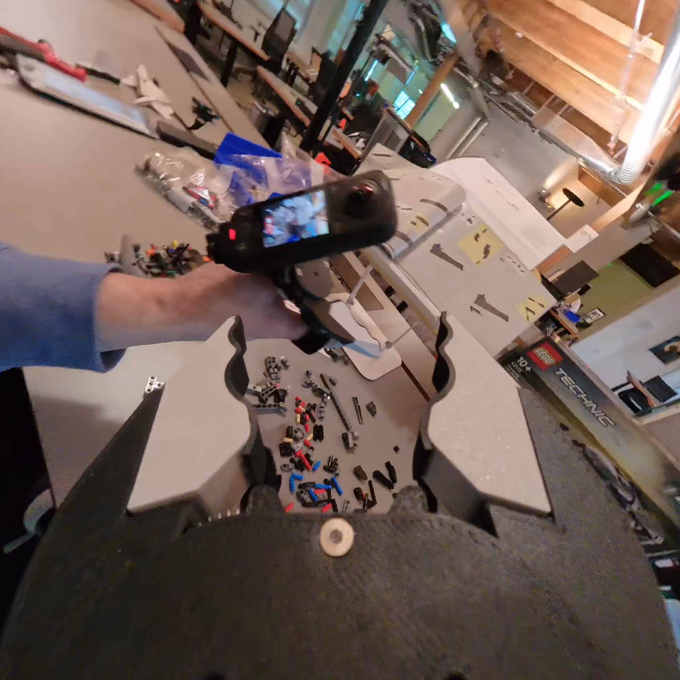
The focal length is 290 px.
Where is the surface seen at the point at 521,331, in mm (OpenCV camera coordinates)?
(322, -15, 506)

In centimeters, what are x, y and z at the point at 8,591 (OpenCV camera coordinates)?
(-24.0, 18.3, 20.7)

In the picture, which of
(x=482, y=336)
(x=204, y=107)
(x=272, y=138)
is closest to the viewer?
(x=482, y=336)

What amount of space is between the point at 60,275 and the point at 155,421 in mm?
183

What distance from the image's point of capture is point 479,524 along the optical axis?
0.204ft

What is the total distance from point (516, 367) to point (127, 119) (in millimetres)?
948

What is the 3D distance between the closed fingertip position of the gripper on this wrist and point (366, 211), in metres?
0.066

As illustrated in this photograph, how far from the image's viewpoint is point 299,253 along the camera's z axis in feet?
0.611

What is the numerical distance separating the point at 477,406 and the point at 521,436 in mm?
12

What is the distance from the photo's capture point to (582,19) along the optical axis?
143.20 inches

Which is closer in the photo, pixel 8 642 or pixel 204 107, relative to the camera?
pixel 8 642

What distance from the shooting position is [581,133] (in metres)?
4.967

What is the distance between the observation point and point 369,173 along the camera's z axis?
173 millimetres

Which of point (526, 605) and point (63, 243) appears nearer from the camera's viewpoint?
point (526, 605)

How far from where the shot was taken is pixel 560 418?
20.60 inches

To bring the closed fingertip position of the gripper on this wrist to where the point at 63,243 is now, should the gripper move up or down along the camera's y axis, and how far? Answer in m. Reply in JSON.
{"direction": "up", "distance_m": 0.109}

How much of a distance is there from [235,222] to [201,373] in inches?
5.39

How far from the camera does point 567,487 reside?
0.061 m

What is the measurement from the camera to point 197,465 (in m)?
0.065

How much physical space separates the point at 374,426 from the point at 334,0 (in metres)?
7.446

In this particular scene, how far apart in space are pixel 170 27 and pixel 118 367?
1880 millimetres

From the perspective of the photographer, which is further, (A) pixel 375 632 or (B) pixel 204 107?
(B) pixel 204 107

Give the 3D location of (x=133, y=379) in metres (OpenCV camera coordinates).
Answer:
(-0.229, 0.044, 0.317)

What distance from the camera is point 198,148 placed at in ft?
2.323

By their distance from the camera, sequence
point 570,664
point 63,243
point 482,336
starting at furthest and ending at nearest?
point 482,336 > point 63,243 > point 570,664

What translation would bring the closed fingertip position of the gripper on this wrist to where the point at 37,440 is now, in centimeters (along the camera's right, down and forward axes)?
(-26.5, 10.3, 9.7)

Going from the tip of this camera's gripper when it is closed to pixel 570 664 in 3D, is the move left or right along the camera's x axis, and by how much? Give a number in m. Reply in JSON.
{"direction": "right", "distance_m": 0.030}
